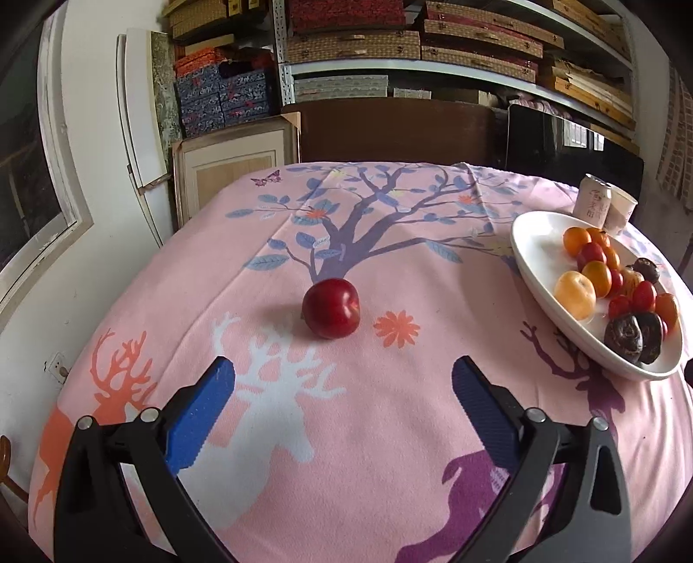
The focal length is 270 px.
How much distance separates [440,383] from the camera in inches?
5.93

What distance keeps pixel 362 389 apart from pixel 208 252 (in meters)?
0.23

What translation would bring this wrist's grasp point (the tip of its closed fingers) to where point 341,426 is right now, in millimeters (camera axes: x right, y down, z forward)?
(-1, 44, 4)

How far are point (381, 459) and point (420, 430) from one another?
0.03 m

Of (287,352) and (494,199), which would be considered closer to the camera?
(287,352)

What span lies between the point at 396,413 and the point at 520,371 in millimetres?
92

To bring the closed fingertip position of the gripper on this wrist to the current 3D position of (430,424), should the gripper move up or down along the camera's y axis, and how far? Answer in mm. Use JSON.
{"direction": "down", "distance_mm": 44}

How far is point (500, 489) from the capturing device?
9.3cm

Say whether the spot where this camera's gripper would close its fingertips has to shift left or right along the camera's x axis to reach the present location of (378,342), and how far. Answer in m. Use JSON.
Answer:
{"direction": "right", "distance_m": 0.025}

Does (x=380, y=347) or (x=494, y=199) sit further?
(x=494, y=199)

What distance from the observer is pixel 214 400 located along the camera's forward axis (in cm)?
9.0

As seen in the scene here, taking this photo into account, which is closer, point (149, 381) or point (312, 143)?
point (149, 381)

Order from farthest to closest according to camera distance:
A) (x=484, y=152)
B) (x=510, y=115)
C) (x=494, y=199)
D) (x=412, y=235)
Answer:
1. (x=484, y=152)
2. (x=510, y=115)
3. (x=494, y=199)
4. (x=412, y=235)

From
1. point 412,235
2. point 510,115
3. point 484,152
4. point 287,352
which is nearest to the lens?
point 287,352

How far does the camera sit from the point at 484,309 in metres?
0.19

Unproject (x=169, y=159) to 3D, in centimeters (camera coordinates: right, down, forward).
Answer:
(-87.9, -64.0, 102.7)

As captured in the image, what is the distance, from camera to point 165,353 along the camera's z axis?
0.17 metres

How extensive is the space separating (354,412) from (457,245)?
0.679 ft

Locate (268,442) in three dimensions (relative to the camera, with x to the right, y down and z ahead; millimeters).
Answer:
(-41, 88, 127)

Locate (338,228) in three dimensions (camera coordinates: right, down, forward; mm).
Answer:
(-6, -65, 299)

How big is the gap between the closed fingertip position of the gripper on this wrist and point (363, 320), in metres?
0.07

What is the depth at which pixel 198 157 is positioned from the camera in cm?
99.8

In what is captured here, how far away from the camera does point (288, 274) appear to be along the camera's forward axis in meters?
0.24

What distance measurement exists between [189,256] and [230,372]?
0.708 ft

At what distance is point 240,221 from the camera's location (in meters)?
0.33

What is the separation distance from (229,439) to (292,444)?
38 mm

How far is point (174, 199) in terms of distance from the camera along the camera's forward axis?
114.6 centimetres
